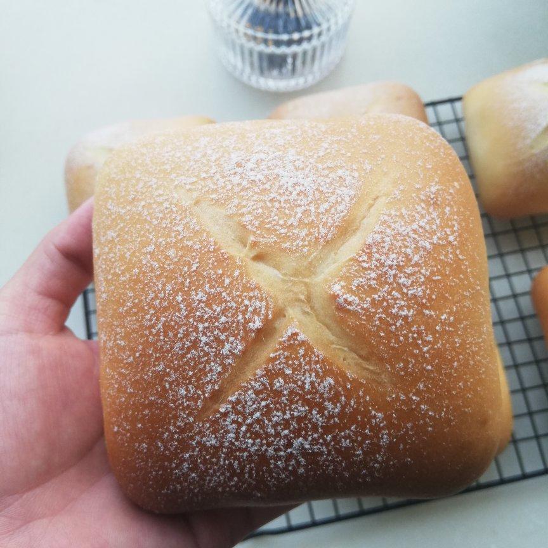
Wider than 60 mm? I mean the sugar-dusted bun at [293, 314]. Yes.
